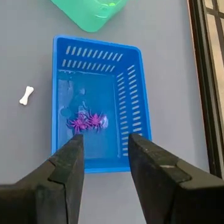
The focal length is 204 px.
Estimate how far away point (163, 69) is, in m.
0.340
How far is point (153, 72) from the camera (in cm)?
33.1
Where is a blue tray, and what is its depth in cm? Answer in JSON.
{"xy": [135, 99], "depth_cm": 25.8}
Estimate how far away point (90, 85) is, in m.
0.288
